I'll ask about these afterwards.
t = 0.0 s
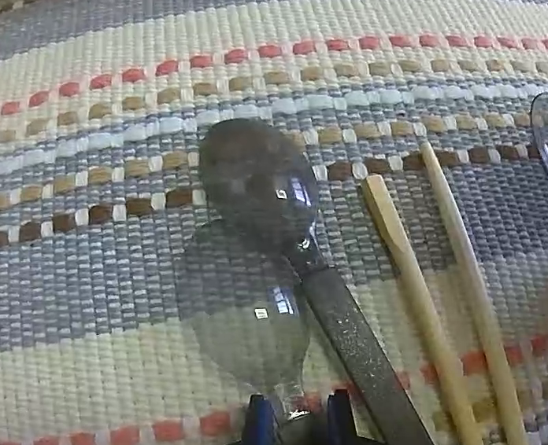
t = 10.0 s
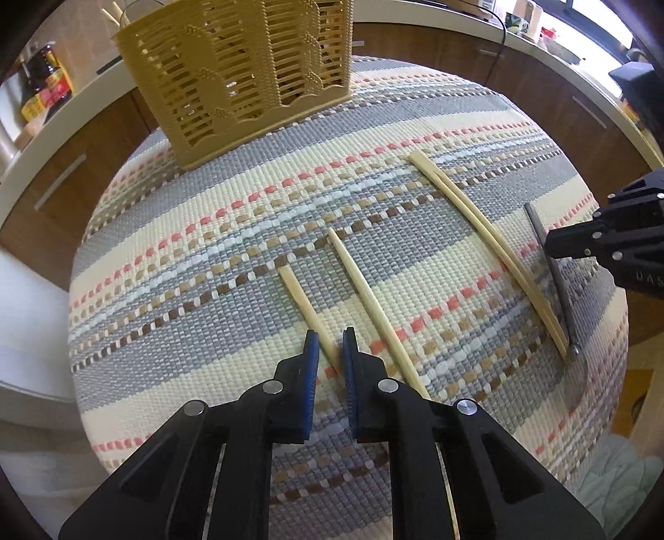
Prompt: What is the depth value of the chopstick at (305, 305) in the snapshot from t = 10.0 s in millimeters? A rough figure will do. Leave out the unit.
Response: 136

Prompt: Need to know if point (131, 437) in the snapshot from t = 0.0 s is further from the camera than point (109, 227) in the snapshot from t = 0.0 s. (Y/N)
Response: N

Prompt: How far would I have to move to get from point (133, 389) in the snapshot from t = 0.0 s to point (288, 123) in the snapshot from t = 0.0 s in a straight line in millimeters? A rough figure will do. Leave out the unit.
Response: 98

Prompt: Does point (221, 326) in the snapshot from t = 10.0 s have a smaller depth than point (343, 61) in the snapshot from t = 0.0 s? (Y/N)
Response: Y

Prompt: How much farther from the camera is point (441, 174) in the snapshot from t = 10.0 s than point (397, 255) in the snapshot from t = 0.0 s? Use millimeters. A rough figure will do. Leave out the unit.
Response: 28

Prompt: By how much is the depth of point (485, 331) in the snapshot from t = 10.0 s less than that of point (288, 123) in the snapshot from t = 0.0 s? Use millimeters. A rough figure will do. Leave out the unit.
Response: 34

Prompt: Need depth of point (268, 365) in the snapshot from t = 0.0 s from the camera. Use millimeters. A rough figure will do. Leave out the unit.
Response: 128

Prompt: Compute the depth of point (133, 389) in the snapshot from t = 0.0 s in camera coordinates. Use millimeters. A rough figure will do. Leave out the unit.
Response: 124

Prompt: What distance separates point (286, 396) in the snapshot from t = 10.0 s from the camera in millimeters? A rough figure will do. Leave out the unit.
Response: 76

